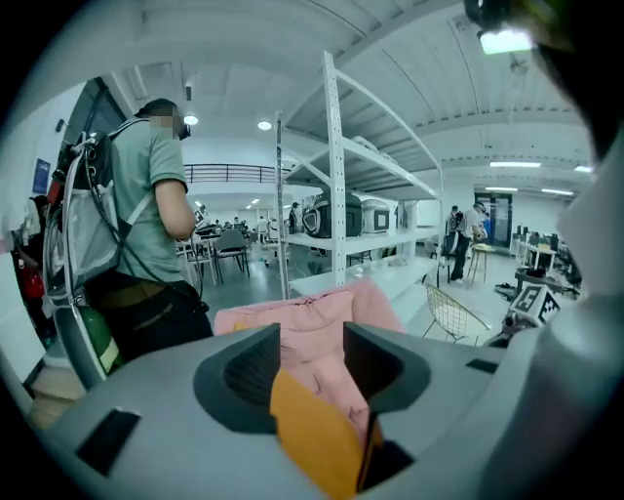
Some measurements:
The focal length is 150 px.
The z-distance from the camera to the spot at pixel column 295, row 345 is 421 mm.
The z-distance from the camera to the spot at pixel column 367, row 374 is 75 mm.
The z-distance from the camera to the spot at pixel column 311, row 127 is 911 mm.
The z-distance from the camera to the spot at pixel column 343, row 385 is 440 mm.
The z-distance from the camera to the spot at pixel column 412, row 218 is 1884 mm.
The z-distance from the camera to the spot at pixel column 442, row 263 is 2007 mm.
